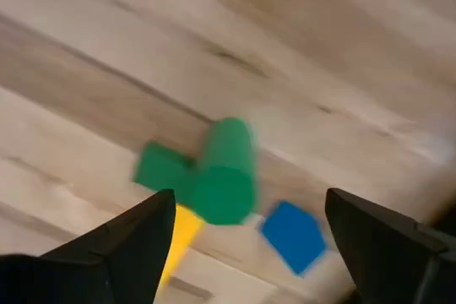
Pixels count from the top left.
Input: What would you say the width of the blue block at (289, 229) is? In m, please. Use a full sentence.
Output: The breadth of the blue block at (289, 229) is about 0.038 metres.
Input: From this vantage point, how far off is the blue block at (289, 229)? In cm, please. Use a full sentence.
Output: Looking through the camera, the blue block at (289, 229) is about 17.9 centimetres away.
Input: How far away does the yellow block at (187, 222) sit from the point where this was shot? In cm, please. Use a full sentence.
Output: From the lens, the yellow block at (187, 222) is about 18.0 centimetres away.
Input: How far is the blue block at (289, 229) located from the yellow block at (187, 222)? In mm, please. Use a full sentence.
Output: The direct distance between the blue block at (289, 229) and the yellow block at (187, 222) works out to 66 millimetres.
